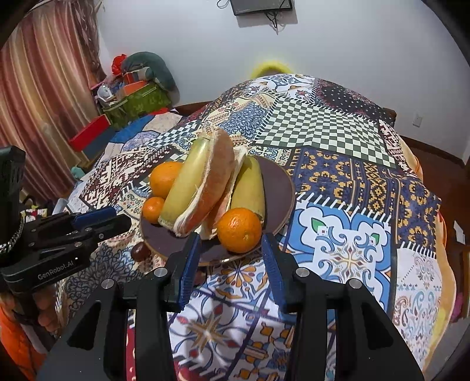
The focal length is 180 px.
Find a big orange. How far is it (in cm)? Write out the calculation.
Position in the image: (238, 228)
Endpoints: (223, 214), (255, 246)
Size in the image = √((255 − 223)² + (246 − 214)²) = 45 px
Actual size ≈ 3.6 cm
Depth = focal length × actual size ÷ size in the image = 180 × 3.6 ÷ 45 = 14.4 cm
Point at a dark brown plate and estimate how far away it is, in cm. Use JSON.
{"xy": [279, 193], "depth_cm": 19.9}
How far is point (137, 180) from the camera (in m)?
0.284
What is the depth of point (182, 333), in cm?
12.2
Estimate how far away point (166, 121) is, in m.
0.891
